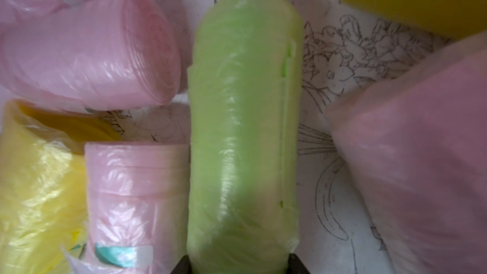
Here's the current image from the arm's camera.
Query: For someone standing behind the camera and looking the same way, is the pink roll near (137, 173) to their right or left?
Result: left
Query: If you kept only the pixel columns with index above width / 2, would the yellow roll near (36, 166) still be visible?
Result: no
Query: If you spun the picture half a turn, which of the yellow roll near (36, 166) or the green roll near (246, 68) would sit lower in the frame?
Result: the green roll
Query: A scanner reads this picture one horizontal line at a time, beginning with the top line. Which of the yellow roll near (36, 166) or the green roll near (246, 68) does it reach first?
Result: the green roll
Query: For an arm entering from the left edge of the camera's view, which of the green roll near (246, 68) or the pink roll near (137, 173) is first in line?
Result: the pink roll
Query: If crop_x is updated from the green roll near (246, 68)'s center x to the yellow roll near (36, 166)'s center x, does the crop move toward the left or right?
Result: left
